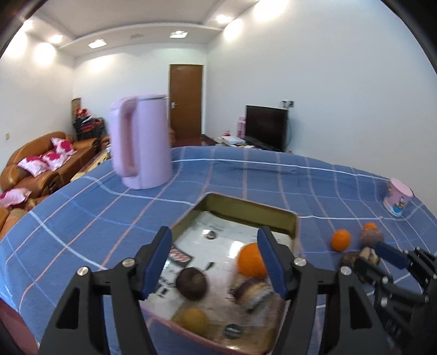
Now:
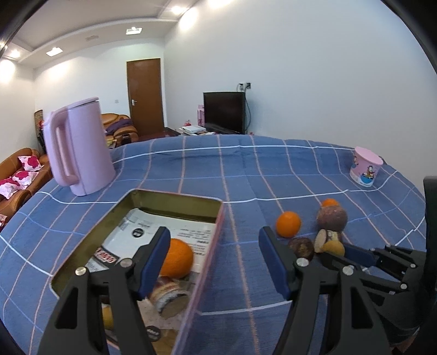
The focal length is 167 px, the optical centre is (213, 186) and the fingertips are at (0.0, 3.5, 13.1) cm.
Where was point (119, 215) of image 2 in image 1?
[193, 215]
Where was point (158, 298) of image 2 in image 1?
[254, 296]
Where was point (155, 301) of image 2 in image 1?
[249, 298]
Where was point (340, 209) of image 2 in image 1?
[380, 231]
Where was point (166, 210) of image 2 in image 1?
[238, 217]
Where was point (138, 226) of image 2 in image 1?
[210, 228]
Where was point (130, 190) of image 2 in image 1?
[207, 193]
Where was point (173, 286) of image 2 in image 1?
[264, 285]
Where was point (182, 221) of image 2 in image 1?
[254, 229]
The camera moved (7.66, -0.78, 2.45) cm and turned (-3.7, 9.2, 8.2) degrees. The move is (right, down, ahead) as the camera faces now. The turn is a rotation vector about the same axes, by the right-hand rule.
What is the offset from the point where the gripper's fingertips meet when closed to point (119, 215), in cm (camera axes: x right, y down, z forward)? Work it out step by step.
Match in image 1: (193, 215)
Lens distortion: too large to triangulate
Depth by eye ~ 21.7 cm
Right of the camera ~ -13.9 cm
Down from the camera ~ 4.2 cm
Offset = (right, down, depth) - fingertips = (-13.9, 4.2, 21.7) - (0.0, 3.5, 13.1) = (-13.9, 0.7, 8.6) cm
Between the fingers? no
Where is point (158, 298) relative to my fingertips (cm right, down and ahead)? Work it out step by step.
Match in image 1: (254, 296)
Lens distortion: too large to triangulate
Depth by eye ~ 11.4 cm
Right of the camera ~ -4.7 cm
Down from the camera ~ 9.6 cm
Offset = (right, down, depth) - fingertips = (-4.7, 9.6, 11.4) - (0.0, 3.5, 13.1) = (-4.7, 6.1, -1.7) cm
Between the fingers? no
